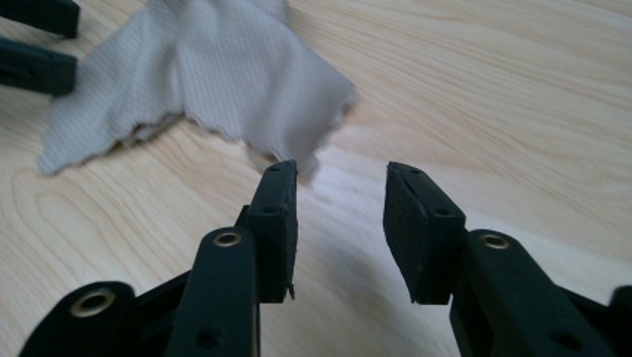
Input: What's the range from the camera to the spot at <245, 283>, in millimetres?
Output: Approx. 58 mm.
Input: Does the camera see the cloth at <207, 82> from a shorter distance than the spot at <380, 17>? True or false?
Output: True.
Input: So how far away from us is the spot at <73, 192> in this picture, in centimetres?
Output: Approx. 15.0 cm.
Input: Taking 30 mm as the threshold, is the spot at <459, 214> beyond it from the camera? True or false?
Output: True.
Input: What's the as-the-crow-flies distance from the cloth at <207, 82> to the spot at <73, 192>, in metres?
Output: Approx. 0.083 m.
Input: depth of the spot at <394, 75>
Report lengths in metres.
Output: Approx. 0.178 m.
